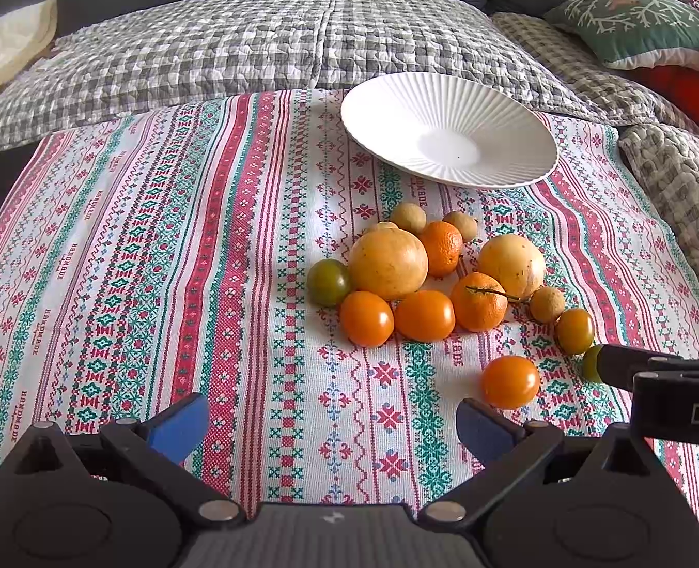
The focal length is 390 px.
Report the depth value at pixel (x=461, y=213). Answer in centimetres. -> 27.8 cm
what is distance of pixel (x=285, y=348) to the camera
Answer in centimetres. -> 22.4 cm
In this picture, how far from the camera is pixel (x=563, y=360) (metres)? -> 0.228 m
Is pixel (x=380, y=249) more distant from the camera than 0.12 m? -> yes
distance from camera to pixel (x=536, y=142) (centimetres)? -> 32.9 cm
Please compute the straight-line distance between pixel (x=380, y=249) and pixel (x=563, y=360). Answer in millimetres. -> 145 mm
